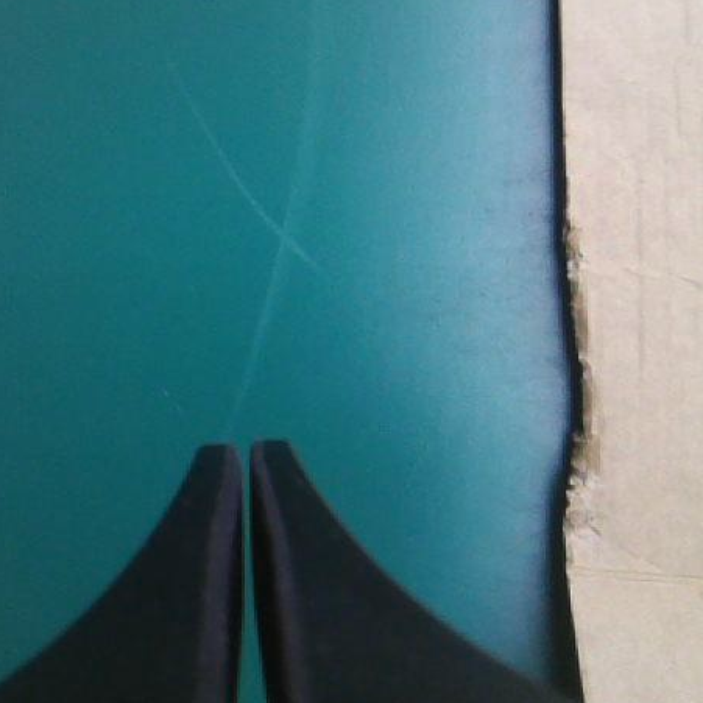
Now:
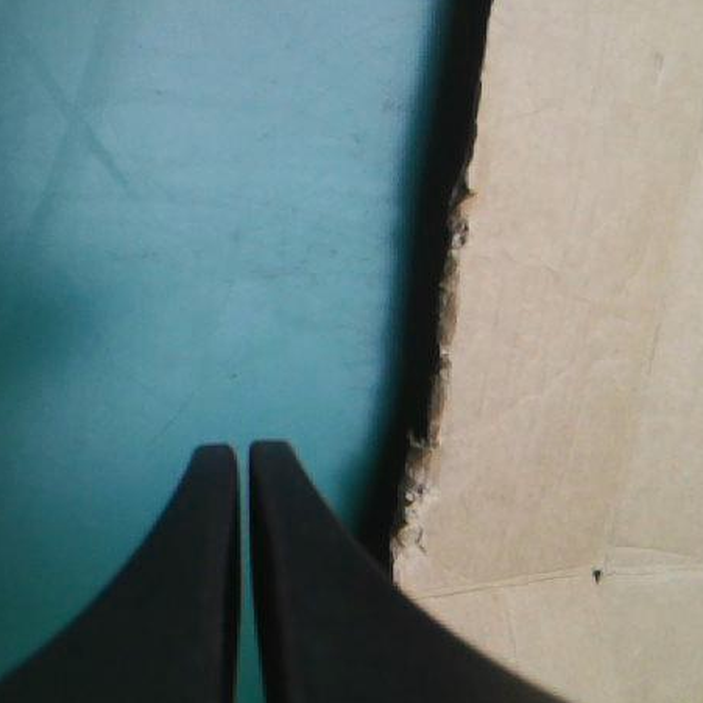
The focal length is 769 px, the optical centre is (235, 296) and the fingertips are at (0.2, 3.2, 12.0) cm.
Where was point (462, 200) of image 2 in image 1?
[569, 234]
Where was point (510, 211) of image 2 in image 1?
[626, 236]
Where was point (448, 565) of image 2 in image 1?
[629, 549]
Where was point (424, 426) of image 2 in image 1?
[581, 423]
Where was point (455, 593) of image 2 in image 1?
[643, 578]
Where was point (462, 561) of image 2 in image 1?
[646, 548]
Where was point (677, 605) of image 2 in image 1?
out of view
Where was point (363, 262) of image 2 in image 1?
[511, 300]
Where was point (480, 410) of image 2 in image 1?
[635, 407]
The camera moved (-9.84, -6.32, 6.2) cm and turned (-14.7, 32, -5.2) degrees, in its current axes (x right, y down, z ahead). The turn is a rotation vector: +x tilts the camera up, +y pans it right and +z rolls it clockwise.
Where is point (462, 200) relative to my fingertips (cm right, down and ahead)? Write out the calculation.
Same point in image 1: (569, 234)
Lens distortion: small
Corrected for the turn = (569, 234) rotated by (14.7, -32, 5.2) degrees = (136, 46)
Parallax in x = 136 - 462 = -326 px
Pixels from centre = 136 - 235 = -99 px
Depth = (focal length × move right - pixels from centre × move ahead) / parallax = (769 × (-9.84) - (-99) × 6.2) / (-326) = (-7566.96 - (-613.8)) / (-326) = -6953.16 / (-326) = 21.3 cm
Right of the camera = (x - centre x) × depth / focal length = (462 - 235) × 21.3 / 769 = 6.3 cm
Down from the camera = (y - centre y) × depth / focal length = (200 - 296) × 21.3 / 769 = -2.7 cm
Offset = (right, down, depth) - fingertips = (6.3, -2.7, 21.3) - (0.2, 3.2, 12.0) = (6.1, -5.9, 9.3) cm
Between the fingers? no
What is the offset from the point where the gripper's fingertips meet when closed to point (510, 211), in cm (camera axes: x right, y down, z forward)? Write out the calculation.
Same point in image 1: (626, 236)
Lens distortion: small
Corrected for the turn = (626, 236) rotated by (14.7, -32, 5.2) degrees = (185, 58)
Parallax in x = 185 - 510 = -325 px
Pixels from centre = 185 - 235 = -50 px
Depth = (focal length × move right - pixels from centre × move ahead) / parallax = (769 × (-9.84) - (-50) × 6.2) / (-325) = (-7566.96 - (-310)) / (-325) = -7256.96 / (-325) = 22.3 cm
Right of the camera = (x - centre x) × depth / focal length = (510 - 235) × 22.3 / 769 = 8.0 cm
Down from the camera = (y - centre y) × depth / focal length = (211 - 296) × 22.3 / 769 = -2.5 cm
Offset = (right, down, depth) - fingertips = (8.0, -2.5, 22.3) - (0.2, 3.2, 12.0) = (7.8, -5.7, 10.3) cm
Between the fingers? no
